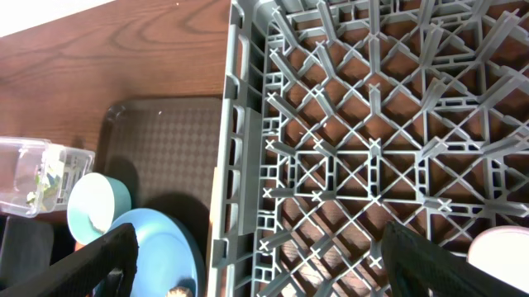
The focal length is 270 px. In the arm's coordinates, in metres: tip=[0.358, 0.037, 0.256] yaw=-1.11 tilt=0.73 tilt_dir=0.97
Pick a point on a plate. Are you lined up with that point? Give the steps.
Plate: at (169, 263)
Spot straight below the gripper: (347, 213)
Error right in the picture ≈ -0.272 m
Error up in the picture ≈ -0.084 m
Picture right, in the arm's axes = (cos(yaw), sin(yaw)) = (cos(-1.11), sin(-1.11)) = (0.445, -0.896)
Picture up, in the arm's axes = (-sin(yaw), cos(yaw)) = (0.896, 0.445)
Move = error right × picture right + error up × picture up = -0.272 × (0.445, -0.896) + (-0.084) × (0.896, 0.445) = (-0.196, 0.206) m
Goal = tip + move = (0.358, 0.037) + (-0.196, 0.206) = (0.162, 0.243) m
Length of the move = √((-0.196)² + 0.206²) = 0.284 m
Lined up (within 0.02 m)? 0.284 ≥ 0.02, so no
